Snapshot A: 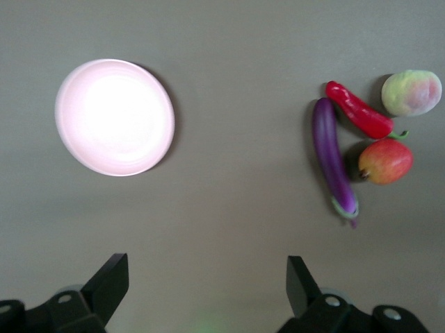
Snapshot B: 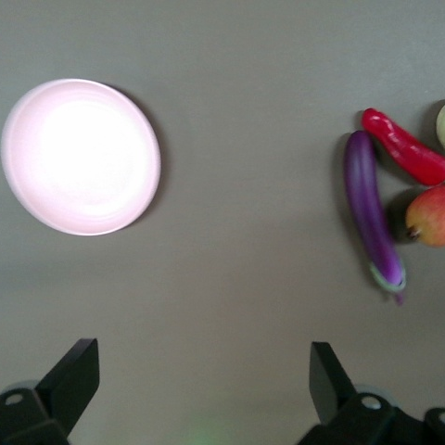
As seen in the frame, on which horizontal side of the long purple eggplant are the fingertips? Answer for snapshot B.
left
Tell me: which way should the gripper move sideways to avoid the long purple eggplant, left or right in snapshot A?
left
